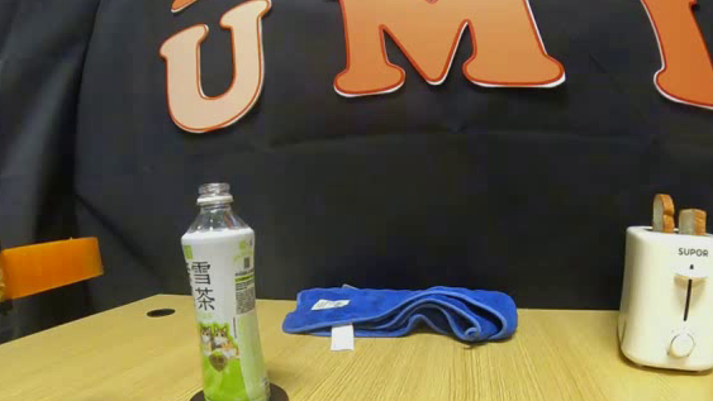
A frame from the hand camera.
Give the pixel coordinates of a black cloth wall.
(457, 172)
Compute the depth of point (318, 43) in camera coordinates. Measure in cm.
68.3
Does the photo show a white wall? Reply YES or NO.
NO.
